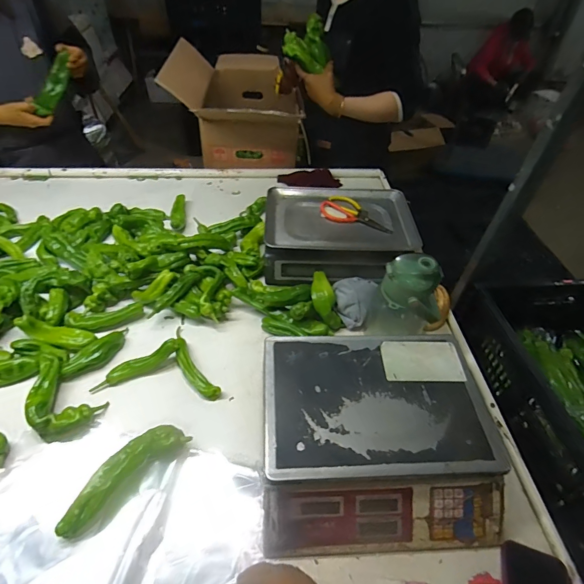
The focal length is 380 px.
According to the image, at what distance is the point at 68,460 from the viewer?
0.582 m

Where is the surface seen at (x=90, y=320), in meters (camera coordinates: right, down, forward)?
(-0.399, 0.057, 0.752)

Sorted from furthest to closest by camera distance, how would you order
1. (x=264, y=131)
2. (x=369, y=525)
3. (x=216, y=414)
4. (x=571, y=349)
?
(x=264, y=131), (x=571, y=349), (x=216, y=414), (x=369, y=525)

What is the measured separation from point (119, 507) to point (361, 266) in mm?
589

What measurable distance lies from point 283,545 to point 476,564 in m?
0.265

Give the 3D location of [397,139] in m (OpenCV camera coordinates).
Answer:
(0.659, -0.946, 2.362)

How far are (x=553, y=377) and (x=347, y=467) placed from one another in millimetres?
512

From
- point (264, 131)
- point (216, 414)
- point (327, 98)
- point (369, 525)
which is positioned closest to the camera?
point (369, 525)

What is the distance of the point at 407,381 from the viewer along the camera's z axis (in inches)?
23.51

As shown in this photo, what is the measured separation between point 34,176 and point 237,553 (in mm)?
1155

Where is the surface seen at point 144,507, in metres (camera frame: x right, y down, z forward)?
(-0.209, 0.306, 0.540)

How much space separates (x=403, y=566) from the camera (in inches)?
20.21

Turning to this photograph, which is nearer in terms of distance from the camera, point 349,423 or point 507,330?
point 349,423

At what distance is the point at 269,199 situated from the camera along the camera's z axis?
0.889 m

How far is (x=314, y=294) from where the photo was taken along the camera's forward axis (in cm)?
76.5

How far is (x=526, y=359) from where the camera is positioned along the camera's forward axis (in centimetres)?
62.4

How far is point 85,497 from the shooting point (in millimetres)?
519

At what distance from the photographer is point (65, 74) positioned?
1012 millimetres

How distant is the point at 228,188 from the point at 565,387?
0.968 meters

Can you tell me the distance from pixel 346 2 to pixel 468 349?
94.4cm

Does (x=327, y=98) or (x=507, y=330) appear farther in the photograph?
(x=327, y=98)

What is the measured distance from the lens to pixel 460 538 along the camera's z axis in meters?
0.520

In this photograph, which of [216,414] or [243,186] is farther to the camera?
[243,186]
